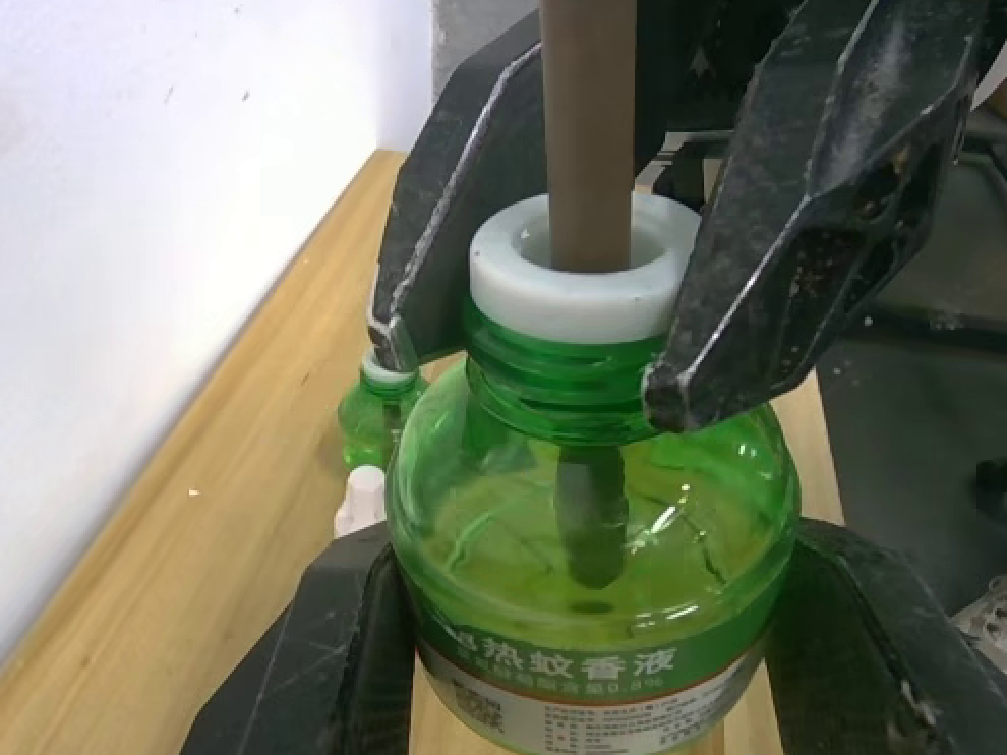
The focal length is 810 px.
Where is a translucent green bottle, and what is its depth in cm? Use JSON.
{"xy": [595, 556], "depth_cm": 6.9}
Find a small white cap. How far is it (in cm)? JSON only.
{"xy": [542, 302], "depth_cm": 6.0}
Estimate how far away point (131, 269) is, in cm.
31.4
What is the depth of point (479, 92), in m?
0.075
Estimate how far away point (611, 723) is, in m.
0.076
